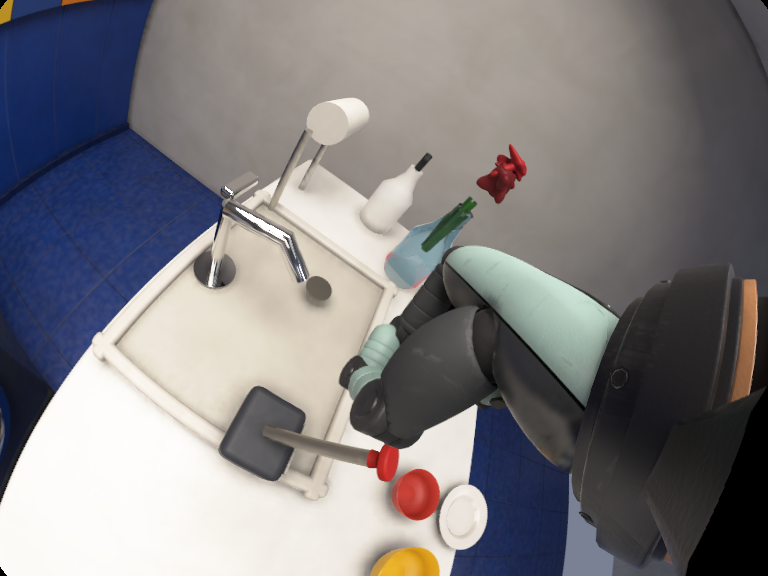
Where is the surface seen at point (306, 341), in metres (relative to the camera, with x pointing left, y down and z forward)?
(0.153, 0.106, 0.546)

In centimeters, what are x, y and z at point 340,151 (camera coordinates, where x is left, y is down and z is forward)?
(21.9, -68.7, 131.8)

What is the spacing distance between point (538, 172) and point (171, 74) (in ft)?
7.426

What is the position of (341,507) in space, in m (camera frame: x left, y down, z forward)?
(0.077, 0.397, 0.407)

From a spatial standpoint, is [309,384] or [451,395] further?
[309,384]

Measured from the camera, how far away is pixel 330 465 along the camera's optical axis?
418 millimetres

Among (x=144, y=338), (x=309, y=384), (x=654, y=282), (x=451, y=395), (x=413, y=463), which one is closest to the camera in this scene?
(x=451, y=395)

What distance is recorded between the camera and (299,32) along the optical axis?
3.047 feet

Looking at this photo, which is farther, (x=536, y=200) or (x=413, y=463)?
(x=536, y=200)

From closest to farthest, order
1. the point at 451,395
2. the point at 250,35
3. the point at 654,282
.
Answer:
the point at 451,395 → the point at 250,35 → the point at 654,282

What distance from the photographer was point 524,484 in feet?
5.972

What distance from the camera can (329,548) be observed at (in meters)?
0.345

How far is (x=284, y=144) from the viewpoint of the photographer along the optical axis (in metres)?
1.351

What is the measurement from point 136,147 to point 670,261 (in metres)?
3.729

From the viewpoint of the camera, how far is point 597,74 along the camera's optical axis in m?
0.731

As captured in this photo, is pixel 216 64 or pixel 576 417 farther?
pixel 216 64

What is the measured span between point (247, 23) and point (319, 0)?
42.4 cm

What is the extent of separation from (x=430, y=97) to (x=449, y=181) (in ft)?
1.360

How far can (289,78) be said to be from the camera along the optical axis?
1.100 metres

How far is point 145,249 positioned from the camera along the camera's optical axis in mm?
1188

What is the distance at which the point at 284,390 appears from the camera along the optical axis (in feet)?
1.524

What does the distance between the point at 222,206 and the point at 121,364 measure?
300 mm

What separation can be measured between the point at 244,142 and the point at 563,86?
167.1 cm
